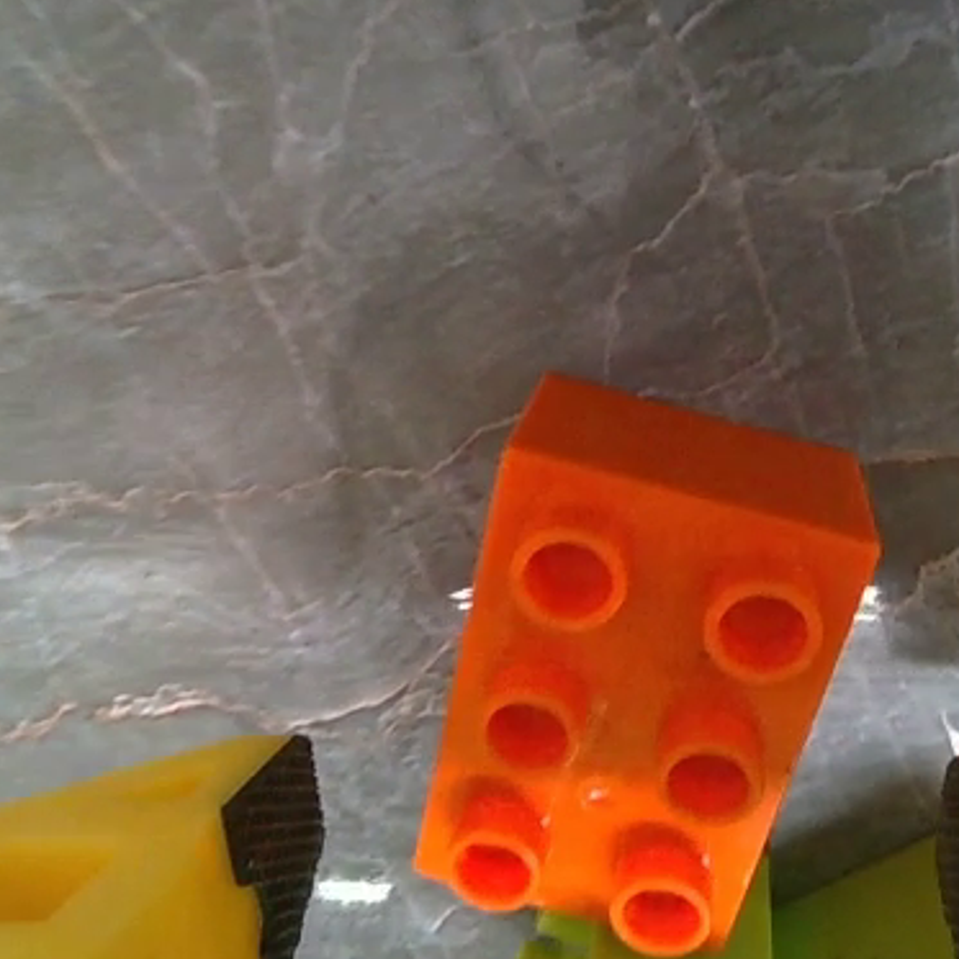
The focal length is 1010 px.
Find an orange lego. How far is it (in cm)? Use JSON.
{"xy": [674, 561], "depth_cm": 8.3}
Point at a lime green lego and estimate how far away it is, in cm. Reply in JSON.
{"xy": [865, 947], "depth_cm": 10.7}
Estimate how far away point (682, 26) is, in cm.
8.6
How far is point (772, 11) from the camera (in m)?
0.09
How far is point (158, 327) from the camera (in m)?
0.10
